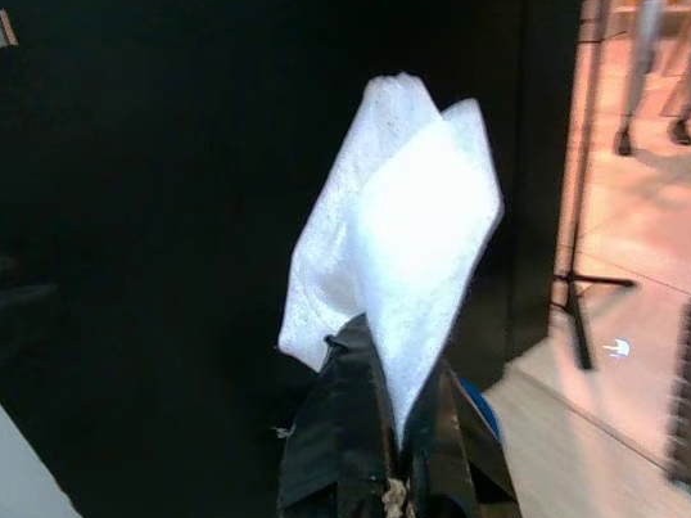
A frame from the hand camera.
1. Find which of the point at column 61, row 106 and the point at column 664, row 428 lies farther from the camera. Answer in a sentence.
The point at column 664, row 428 sits farther back.
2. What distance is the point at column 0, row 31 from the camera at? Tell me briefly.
About 38.9 centimeters from the camera.
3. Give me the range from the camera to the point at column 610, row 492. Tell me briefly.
Roughly 87.9 centimeters.
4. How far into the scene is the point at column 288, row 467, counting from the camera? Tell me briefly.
Depth: 7.0 centimeters.
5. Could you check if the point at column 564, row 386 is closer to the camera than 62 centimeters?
No.
